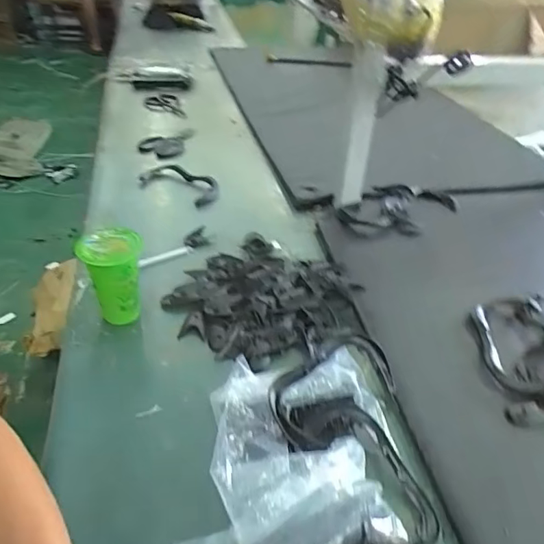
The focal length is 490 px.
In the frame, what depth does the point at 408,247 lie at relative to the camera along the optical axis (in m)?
0.927

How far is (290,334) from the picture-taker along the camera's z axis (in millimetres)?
721

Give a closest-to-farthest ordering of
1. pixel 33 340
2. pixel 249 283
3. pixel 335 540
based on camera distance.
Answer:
pixel 335 540
pixel 249 283
pixel 33 340

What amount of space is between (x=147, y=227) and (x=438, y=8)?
24.10 inches

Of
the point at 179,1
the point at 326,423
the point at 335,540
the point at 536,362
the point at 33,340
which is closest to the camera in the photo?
the point at 335,540

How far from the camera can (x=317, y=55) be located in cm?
173.2

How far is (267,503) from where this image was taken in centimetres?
50.8

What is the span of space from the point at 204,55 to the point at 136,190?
3.176 ft

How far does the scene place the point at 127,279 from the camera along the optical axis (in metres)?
0.675

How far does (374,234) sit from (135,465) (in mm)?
593

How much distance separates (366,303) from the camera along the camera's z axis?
30.67 inches

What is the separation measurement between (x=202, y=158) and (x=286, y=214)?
315mm

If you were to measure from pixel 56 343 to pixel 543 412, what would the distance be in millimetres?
1278

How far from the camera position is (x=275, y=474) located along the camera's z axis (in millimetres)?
531

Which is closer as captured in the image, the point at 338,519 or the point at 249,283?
the point at 338,519

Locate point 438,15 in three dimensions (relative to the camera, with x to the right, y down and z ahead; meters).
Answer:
(0.270, -0.417, 0.797)

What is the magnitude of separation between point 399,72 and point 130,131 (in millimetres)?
724

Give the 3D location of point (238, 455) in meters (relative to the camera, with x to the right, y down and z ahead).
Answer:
(-0.037, 0.205, 0.550)

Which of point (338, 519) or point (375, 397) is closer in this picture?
point (338, 519)

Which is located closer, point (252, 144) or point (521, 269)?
point (521, 269)

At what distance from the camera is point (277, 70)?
5.729 ft

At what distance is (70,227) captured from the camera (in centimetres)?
212.1

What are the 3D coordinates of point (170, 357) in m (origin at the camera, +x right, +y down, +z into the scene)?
(-0.143, 0.121, 0.692)
